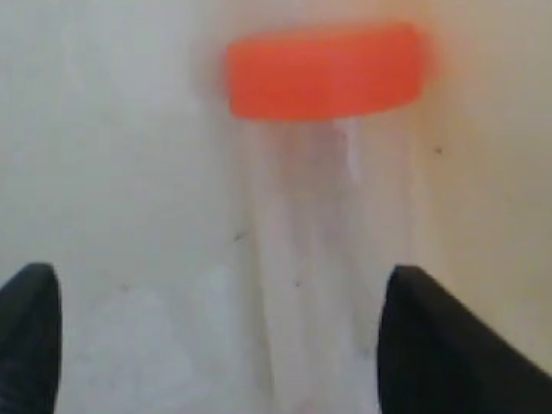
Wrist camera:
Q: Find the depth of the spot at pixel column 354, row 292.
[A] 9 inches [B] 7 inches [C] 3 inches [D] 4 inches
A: B
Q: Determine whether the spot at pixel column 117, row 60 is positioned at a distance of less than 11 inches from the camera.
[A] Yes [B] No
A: A
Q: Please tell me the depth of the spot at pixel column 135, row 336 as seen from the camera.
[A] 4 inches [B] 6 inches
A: B
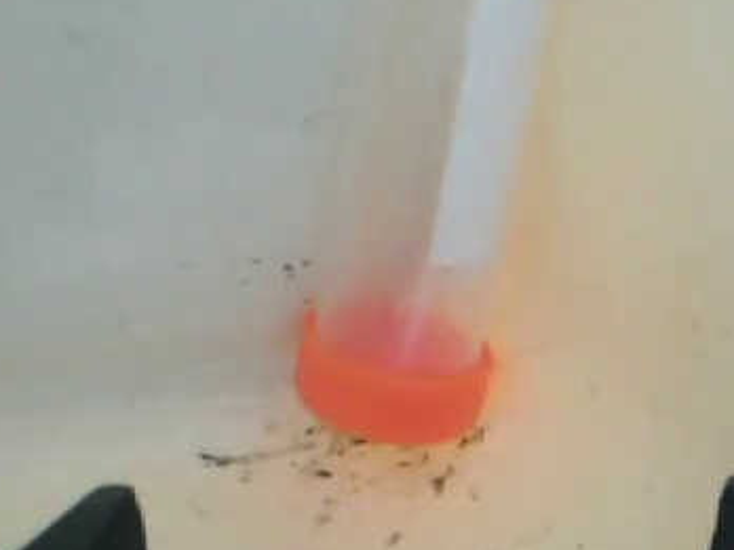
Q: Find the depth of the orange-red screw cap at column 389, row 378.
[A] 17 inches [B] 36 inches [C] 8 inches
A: C
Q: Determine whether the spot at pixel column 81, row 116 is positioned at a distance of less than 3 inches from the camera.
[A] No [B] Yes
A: A
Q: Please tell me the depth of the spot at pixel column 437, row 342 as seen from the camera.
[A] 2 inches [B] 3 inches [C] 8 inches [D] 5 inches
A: C
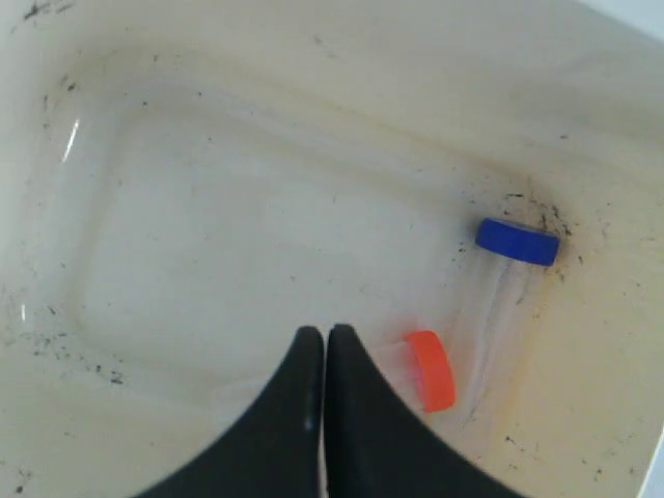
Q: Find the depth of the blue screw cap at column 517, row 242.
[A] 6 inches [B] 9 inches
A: B
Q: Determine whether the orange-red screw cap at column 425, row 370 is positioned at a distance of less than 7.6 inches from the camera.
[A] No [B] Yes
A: A
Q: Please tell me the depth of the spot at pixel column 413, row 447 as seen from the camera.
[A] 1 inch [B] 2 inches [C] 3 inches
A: C
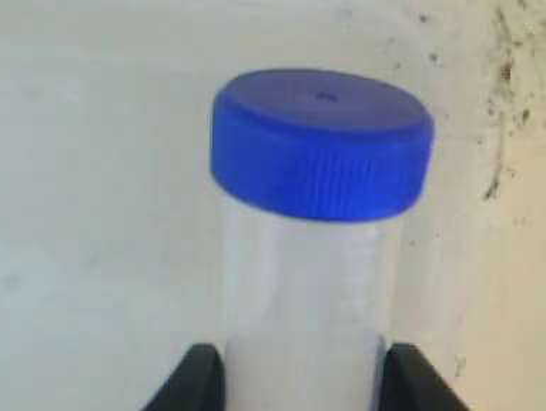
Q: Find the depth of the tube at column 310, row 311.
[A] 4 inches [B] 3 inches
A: A
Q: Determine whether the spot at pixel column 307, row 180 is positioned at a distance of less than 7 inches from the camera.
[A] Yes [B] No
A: A
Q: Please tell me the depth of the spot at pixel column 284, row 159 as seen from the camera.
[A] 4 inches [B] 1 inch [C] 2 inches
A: A
